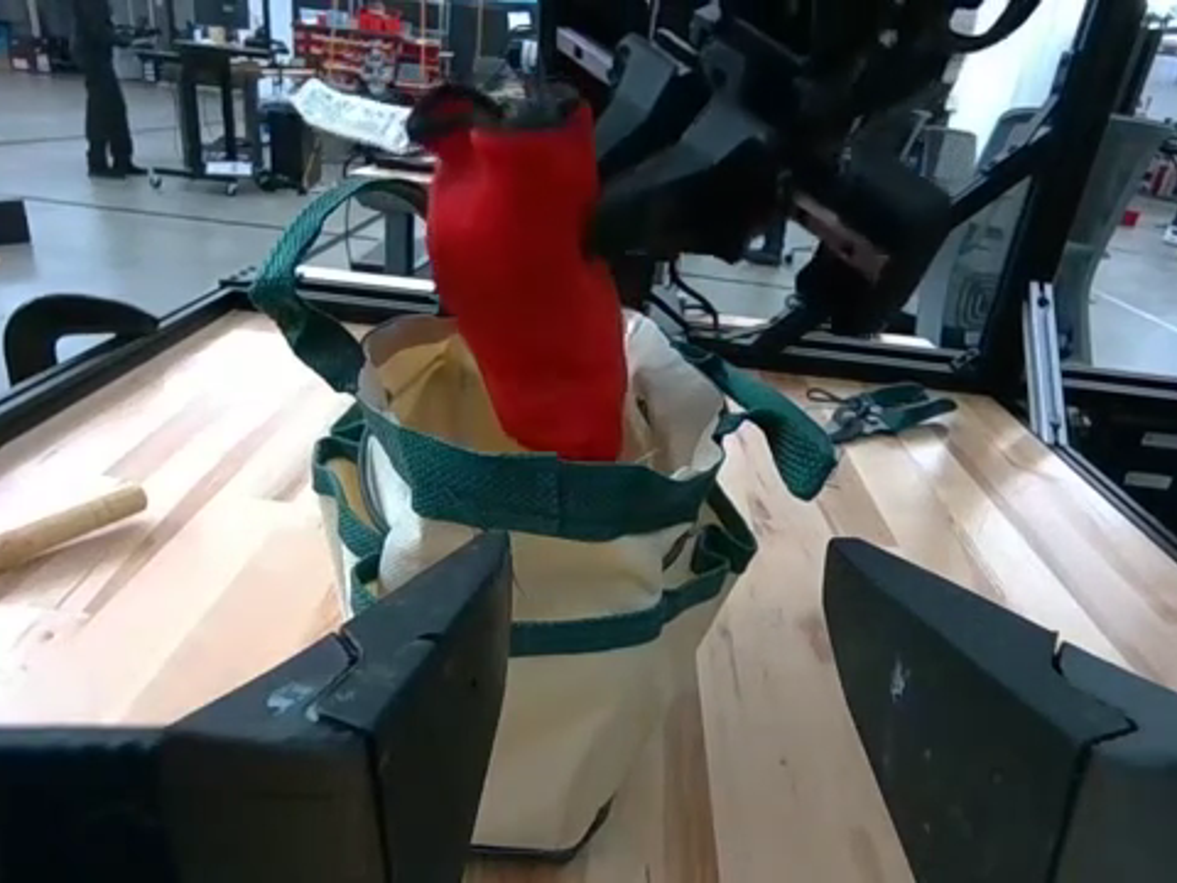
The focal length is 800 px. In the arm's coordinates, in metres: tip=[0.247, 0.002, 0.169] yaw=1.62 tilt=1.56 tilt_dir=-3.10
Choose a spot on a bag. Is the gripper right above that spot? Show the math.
Bag: pixel (631, 540)
Spot straight below the gripper: below the image
Gap right in the image: about 0.001 m
Gap up in the image: about 0.082 m
Image right, in the arm's axes = (cos(yaw), sin(yaw)) = (cos(1.62), sin(1.62)) = (-0.049, 0.999)
Image up, in the arm's axes = (-sin(yaw), cos(yaw)) = (-0.999, -0.049)
Move = gap right * image right + gap up * image up = 0.001 * (-0.049, 0.999) + 0.082 * (-0.999, -0.049) = (-0.082, -0.003) m
Target = tip + move = (0.247, 0.002) + (-0.082, -0.003) = (0.165, -0.001) m
Length of the move = sqrt((-0.082)^2 + (-0.003)^2) = 0.082 m
Lined up (within 0.02 m)? 0.082 >= 0.02, so no
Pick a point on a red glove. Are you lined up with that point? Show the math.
Red glove: pixel (528, 295)
Spot straight below the gripper: below the image
Gap right in the image: about -0.031 m
Gap up in the image: about 0.106 m
Image right, in the arm's axes = (cos(yaw), sin(yaw)) = (cos(1.62), sin(1.62)) = (-0.049, 0.999)
Image up, in the arm's axes = (-sin(yaw), cos(yaw)) = (-0.999, -0.049)
Move = gap right * image right + gap up * image up = -0.031 * (-0.049, 0.999) + 0.106 * (-0.999, -0.049) = (-0.104, -0.036) m
Target = tip + move = (0.247, 0.002) + (-0.104, -0.036) = (0.143, -0.034) m
Length of the move = sqrt((-0.104)^2 + (-0.036)^2) = 0.110 m
Lined up (within 0.02 m)? 0.110 >= 0.02, so no
